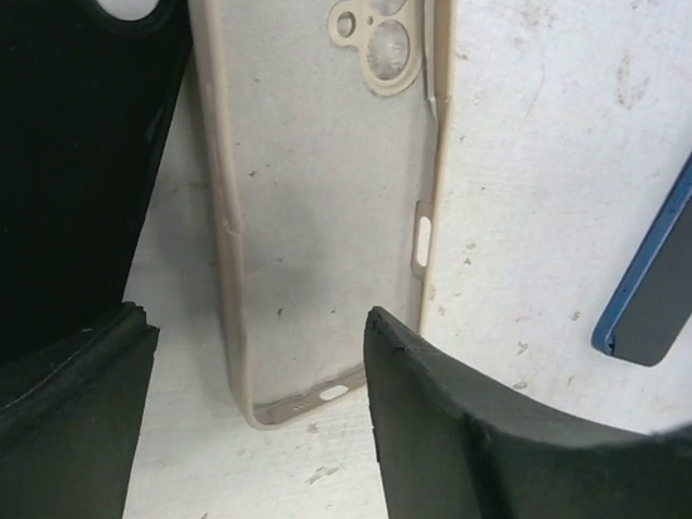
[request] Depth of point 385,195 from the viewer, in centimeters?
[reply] Approx. 19.1 cm
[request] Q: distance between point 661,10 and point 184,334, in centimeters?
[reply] Approx. 22.8 cm
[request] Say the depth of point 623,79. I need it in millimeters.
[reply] Approx. 240 mm
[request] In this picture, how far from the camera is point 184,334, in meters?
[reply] Approx. 0.166 m
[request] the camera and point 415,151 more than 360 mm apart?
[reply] No
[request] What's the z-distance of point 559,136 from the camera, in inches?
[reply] Approx. 9.1 in
